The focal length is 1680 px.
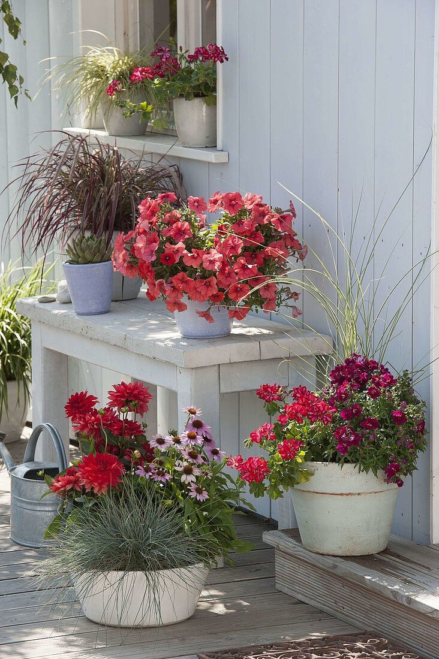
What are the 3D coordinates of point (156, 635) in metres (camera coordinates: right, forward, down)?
(-0.17, 4.51, 0.82)

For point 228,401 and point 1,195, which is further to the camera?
point 1,195

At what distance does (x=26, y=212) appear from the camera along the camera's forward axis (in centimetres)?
845

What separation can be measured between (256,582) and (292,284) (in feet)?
3.45

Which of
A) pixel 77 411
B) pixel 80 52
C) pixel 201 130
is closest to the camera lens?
pixel 77 411

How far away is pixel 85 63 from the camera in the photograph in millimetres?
7112

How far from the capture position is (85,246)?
5.84 m

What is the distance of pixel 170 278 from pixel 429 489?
0.99 m

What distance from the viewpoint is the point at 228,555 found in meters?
5.56

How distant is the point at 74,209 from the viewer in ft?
20.2

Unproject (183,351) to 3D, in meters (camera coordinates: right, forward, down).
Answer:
(-0.11, 5.03, 0.07)

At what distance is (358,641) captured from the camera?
4316 millimetres

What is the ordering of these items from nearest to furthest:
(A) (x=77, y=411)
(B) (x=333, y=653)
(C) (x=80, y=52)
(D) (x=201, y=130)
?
(B) (x=333, y=653), (A) (x=77, y=411), (D) (x=201, y=130), (C) (x=80, y=52)

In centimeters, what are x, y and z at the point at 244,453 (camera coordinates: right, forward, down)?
(10, 636, 47)

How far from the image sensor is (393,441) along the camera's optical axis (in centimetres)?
446

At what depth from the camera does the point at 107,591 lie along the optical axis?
4511 millimetres

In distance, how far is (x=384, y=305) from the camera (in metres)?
5.08

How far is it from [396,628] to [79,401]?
1291 mm

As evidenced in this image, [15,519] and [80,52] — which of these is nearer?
[15,519]

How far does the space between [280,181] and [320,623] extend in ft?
5.82

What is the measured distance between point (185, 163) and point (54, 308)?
85cm

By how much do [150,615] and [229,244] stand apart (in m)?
1.15
